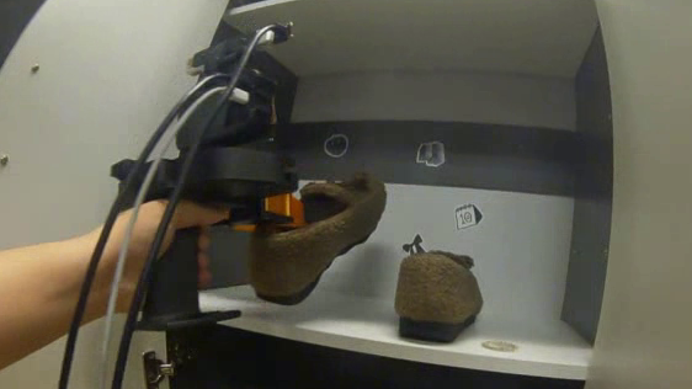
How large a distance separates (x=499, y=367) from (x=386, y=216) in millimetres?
383

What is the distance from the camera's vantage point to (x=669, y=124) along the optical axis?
0.626 feet

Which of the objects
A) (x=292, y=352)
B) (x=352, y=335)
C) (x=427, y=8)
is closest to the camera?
(x=352, y=335)

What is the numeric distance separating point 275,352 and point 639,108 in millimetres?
662

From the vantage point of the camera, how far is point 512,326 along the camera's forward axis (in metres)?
0.439

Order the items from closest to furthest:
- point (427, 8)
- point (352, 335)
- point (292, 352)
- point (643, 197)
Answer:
point (643, 197), point (352, 335), point (427, 8), point (292, 352)

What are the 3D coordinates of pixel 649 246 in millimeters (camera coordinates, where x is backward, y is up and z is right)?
(-209, -28, 205)

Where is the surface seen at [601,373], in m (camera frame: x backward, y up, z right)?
(-0.236, -0.154, 0.206)

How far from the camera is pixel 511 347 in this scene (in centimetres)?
32.6

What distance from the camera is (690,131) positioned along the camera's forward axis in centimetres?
16.3

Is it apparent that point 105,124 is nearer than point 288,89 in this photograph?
Yes

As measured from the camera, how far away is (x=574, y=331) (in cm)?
41.0

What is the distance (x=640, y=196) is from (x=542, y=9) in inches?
12.71

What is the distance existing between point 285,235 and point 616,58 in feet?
1.220

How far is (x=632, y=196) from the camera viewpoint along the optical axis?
25.5 centimetres

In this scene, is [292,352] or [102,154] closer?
[102,154]

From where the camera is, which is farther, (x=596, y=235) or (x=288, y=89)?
(x=288, y=89)

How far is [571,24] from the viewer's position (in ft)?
1.364

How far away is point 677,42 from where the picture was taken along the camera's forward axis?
0.168 m

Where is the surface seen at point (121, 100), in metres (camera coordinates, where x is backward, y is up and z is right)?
(-0.372, 0.131, -0.245)

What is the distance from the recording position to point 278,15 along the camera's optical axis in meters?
0.519

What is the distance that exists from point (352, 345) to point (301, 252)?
0.110 m

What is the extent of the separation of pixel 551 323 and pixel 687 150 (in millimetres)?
402
